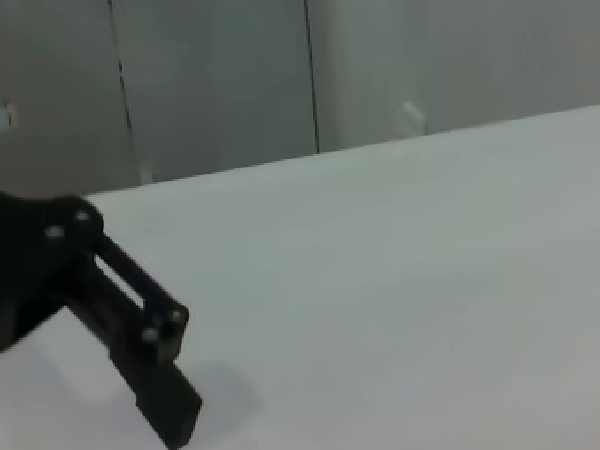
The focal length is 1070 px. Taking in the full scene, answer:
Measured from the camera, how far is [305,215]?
0.636m

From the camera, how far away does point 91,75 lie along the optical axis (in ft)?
5.738

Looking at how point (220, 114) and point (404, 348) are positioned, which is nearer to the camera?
point (404, 348)

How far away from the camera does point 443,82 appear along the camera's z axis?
4.031 feet

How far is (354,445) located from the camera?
44.2 cm

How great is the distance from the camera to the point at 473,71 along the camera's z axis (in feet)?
3.757

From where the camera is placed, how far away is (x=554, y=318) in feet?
1.707

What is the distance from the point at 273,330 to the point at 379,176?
189 millimetres

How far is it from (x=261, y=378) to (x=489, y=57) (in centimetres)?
68.9

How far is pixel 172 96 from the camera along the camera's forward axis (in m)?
1.782

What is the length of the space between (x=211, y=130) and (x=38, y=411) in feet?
4.479

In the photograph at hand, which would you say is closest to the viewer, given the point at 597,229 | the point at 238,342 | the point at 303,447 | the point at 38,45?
the point at 303,447

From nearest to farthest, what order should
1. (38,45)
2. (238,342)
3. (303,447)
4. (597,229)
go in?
(303,447) → (238,342) → (597,229) → (38,45)

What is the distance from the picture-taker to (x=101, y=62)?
5.715 feet

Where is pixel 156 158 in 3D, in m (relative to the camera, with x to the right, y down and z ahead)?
(-0.246, -0.114, 1.830)

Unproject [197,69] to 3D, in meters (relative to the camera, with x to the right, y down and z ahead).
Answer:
(-0.171, -0.258, 1.767)

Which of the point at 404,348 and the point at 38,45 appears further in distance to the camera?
the point at 38,45

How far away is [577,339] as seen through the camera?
0.502 meters

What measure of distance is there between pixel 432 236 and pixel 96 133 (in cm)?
127.5

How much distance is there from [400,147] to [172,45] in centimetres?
108.6

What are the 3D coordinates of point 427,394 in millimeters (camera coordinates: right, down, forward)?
(55, 73, 470)

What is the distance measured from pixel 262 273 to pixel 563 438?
0.636 ft
